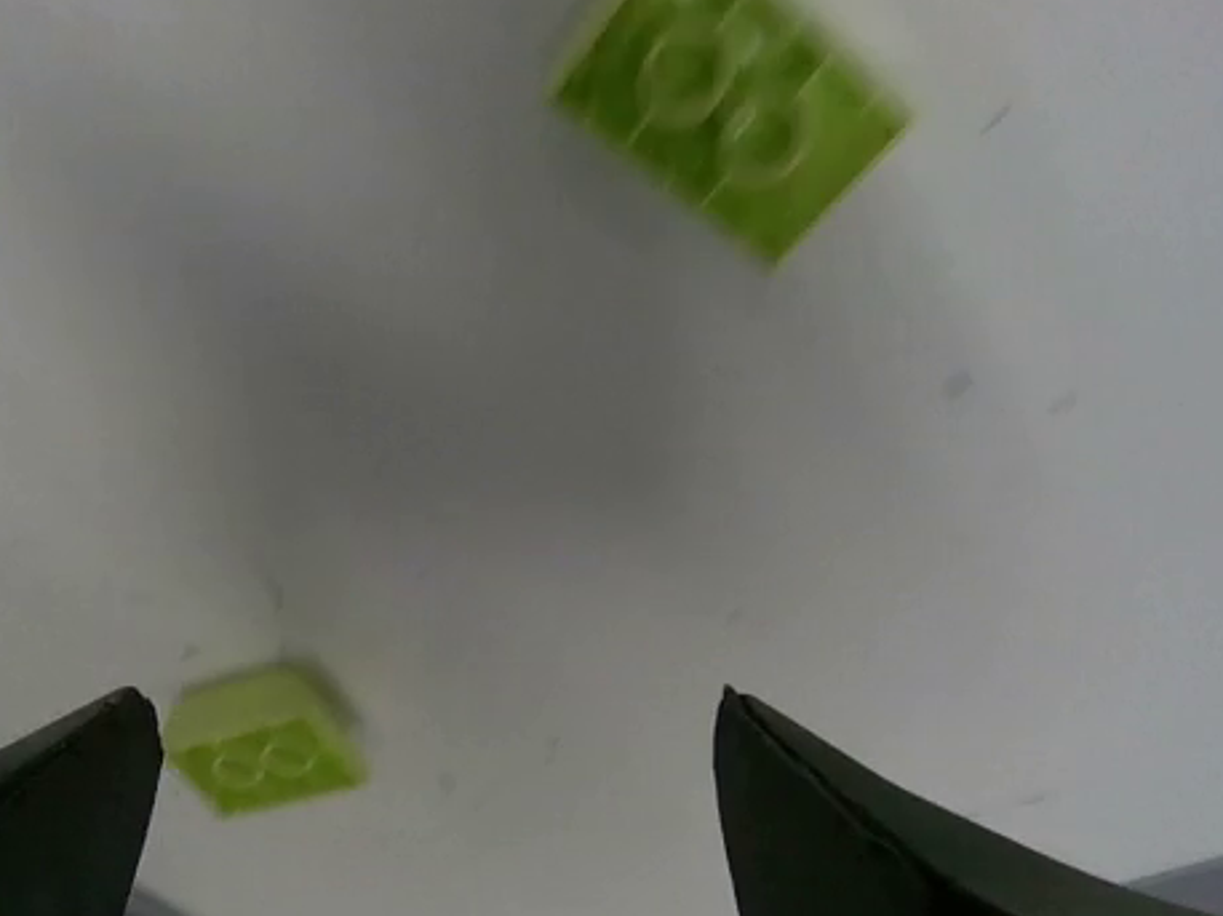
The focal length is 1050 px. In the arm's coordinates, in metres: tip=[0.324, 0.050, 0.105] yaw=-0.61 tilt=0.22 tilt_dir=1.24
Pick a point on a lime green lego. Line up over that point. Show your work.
Lime green lego: at (706, 76)
Going straight down, the gripper lands at: (478, 395)
Gap right in the picture: about 0.036 m
Gap up in the picture: about 0.069 m
Picture right, in the arm's axes = (cos(yaw), sin(yaw)) = (cos(-0.61), sin(-0.61)) = (0.820, -0.573)
Picture up, in the arm's axes = (-sin(yaw), cos(yaw)) = (0.573, 0.820)
Move = gap right * picture right + gap up * picture up = 0.036 * (0.820, -0.573) + 0.069 * (0.573, 0.820) = (0.069, 0.036) m
New position = tip + move = (0.324, 0.050) + (0.069, 0.036) = (0.393, 0.086) m
Length of the move = sqrt(0.069^2 + 0.036^2) = 0.078 m
Lined up to begin with (within 0.02 m)? 0.078 >= 0.02, so no
